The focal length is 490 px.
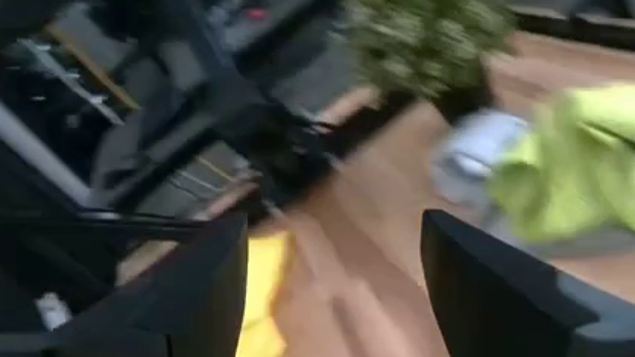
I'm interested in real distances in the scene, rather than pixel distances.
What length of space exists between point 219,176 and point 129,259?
212mm

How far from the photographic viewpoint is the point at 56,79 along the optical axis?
317.6cm

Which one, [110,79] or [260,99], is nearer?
[260,99]

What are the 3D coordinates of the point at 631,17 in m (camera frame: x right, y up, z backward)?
(0.354, 0.182, -0.560)

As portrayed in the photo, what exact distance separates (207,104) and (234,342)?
0.568 m

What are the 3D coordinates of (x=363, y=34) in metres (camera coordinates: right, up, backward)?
(0.048, 0.151, -0.510)

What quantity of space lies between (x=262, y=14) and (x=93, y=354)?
3.623 ft

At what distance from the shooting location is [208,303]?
7.4cm

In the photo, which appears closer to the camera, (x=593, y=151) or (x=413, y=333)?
(x=593, y=151)

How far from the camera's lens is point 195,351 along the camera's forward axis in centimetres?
6.9

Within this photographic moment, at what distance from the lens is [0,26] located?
1.016 ft

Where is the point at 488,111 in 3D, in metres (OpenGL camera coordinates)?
(0.192, 0.076, -0.561)

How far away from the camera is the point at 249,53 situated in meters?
0.965

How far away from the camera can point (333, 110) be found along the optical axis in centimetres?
83.4

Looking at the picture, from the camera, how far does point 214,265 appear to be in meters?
0.078

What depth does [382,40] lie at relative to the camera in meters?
0.490

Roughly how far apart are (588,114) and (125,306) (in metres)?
0.406

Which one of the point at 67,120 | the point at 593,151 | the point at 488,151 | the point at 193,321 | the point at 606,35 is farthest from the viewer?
the point at 67,120

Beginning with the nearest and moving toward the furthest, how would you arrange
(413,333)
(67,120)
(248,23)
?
(413,333) → (248,23) → (67,120)

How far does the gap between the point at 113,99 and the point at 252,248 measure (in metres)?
3.103

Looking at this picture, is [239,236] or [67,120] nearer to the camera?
[239,236]

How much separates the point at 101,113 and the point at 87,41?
49.4cm

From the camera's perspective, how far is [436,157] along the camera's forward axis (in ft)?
1.682
